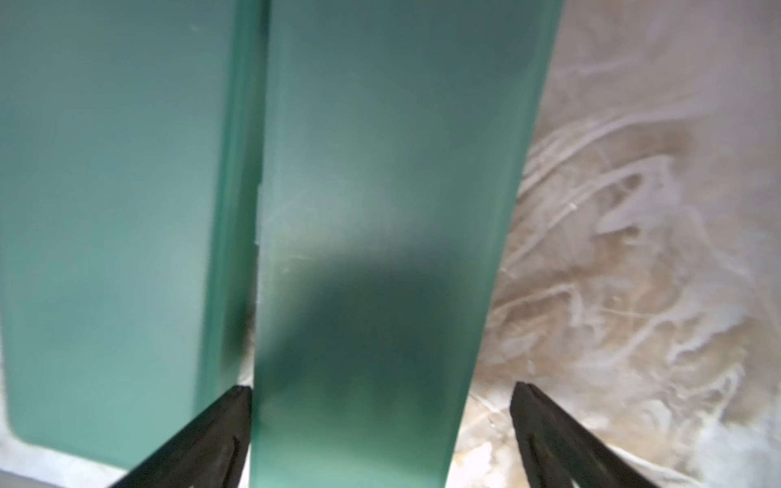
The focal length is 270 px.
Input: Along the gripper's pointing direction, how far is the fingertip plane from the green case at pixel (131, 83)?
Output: 1.7 cm
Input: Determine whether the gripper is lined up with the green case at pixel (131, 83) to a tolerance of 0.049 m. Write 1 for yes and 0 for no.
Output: 0
